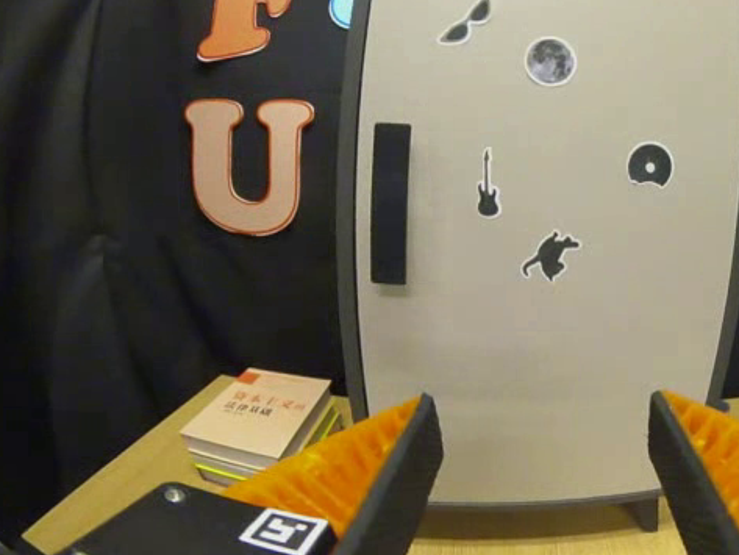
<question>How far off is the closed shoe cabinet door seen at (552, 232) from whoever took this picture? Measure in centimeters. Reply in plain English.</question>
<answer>The closed shoe cabinet door seen at (552, 232) sits about 33.5cm away.</answer>
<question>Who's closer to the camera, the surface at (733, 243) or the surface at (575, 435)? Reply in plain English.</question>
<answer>Should be the surface at (733, 243).</answer>
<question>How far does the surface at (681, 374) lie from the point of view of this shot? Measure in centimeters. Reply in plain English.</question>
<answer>Approximately 35.0cm.</answer>
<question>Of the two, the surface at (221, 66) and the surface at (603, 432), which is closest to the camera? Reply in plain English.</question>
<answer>Should be the surface at (603, 432).</answer>
